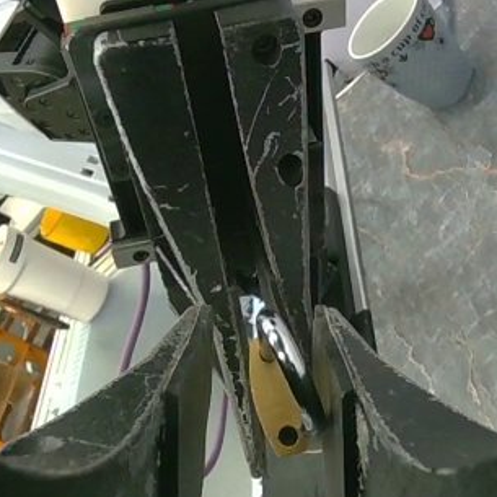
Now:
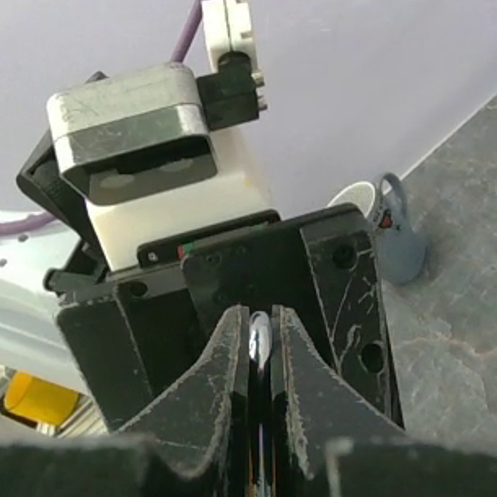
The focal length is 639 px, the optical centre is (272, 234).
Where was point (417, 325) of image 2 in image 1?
[455, 153]
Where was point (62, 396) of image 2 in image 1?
[95, 228]
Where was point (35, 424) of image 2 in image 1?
[72, 252]
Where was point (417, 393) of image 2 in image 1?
[447, 226]
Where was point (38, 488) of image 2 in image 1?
on the gripper
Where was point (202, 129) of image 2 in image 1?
moved
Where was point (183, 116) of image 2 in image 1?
out of view
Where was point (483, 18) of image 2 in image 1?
out of view
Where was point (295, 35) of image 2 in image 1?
out of view
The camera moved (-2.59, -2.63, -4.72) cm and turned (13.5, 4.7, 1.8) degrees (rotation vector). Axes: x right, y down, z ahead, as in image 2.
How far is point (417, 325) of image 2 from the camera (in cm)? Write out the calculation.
In image 1: (455, 153)
Lens distortion: small
Without the rotation = (455, 153) rotated by (-13.5, -4.7, -1.8) degrees = (399, 300)
Parallax in y = 300 - 325 = -25 px
Pixels from centre = 300 - 234 = 66 px
Depth = (focal length * move down - pixels from centre * move ahead) / parallax = (639 * (-2.63) - 66 * (-4.72)) / (-25) = (-1680.57 - (-311.52)) / (-25) = -1369.05 / (-25) = 54.8 cm
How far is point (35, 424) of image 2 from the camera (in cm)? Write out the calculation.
In image 1: (72, 252)
Lens distortion: small
Without the rotation = (72, 252) rotated by (-13.5, -4.7, -1.8) degrees = (7, 417)
Parallax in x = 7 - 35 = -28 px
Pixels from centre = 7 - 272 = -265 px
Depth = (focal length * move right - pixels from centre * move ahead) / parallax = (639 * (-2.59) - (-265) * (-4.72)) / (-28) = (-1655.01 - 1250.8) / (-28) = -2905.81 / (-28) = 103.8 cm
